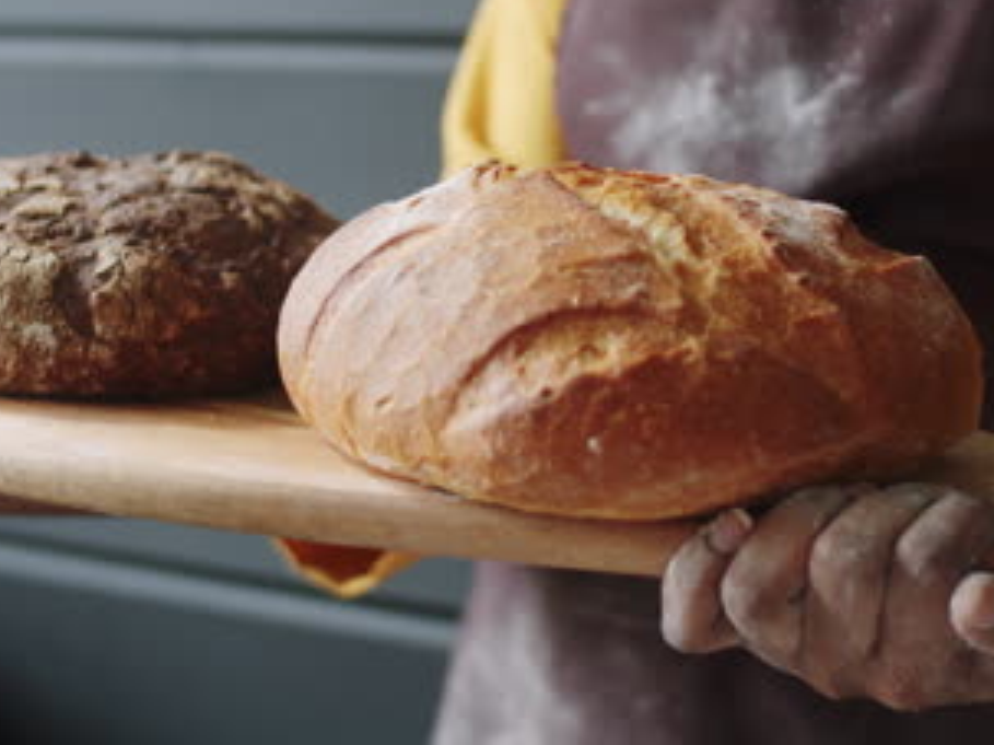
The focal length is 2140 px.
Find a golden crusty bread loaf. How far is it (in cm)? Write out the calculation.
Pixel: (621, 342)
Edges: (280, 329), (975, 362)
Size in pixels = √((975 − 280)² + (362 − 329)²) = 696 px
Actual size ≈ 22.0 cm
Depth = focal length × actual size ÷ size in pixels = 2140 × 22.0 ÷ 696 = 67.6 cm
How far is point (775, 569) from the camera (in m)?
0.649
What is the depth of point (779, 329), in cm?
67.2
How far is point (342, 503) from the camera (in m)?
0.685
